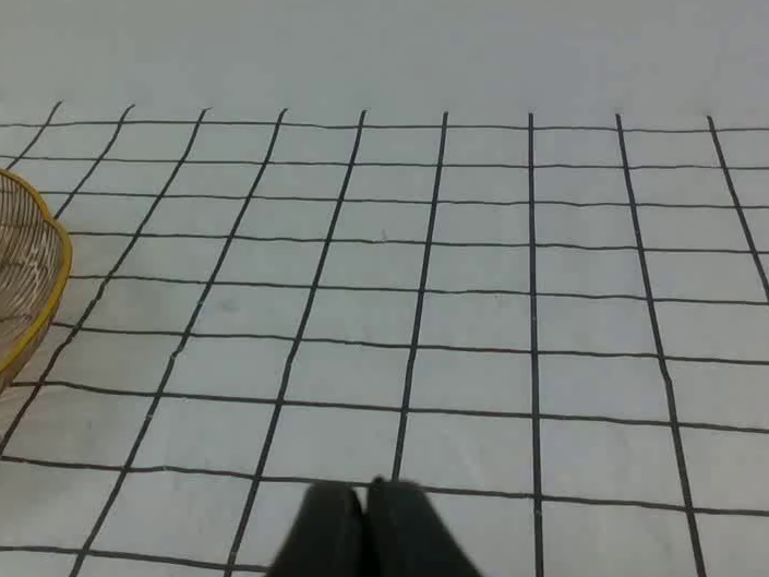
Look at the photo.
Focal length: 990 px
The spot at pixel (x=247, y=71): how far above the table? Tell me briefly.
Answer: It's 1.0 inches up.
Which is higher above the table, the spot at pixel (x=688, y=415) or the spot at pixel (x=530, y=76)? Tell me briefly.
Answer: It's the spot at pixel (x=530, y=76).
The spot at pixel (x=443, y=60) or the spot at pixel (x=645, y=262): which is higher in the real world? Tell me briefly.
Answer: The spot at pixel (x=443, y=60) is higher.
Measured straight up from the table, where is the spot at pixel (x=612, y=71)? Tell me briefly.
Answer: Its height is 1.0 inches.
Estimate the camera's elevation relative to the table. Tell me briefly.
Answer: The camera is at 9.7 inches.
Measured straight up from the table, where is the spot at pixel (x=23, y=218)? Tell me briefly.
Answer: It's 1.2 inches up.
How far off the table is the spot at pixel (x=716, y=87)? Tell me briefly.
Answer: It's 0.7 inches up.
